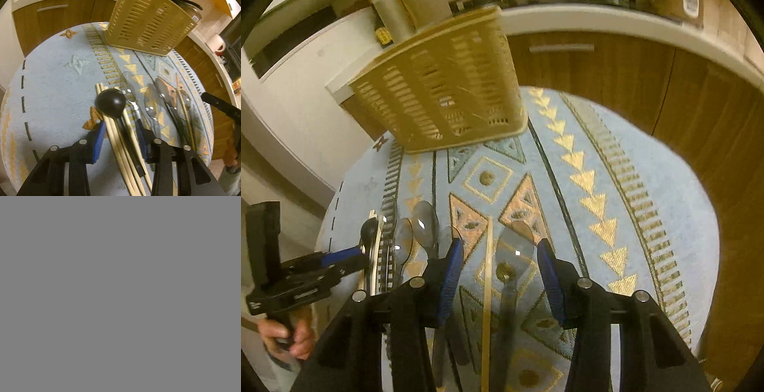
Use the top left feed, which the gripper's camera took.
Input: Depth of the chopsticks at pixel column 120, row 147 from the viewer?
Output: Around 4.8 in.
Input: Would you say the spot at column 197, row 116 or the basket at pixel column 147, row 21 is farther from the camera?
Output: The spot at column 197, row 116 is further.
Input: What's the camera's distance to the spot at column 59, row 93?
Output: It's roughly 4.8 in from the lens.
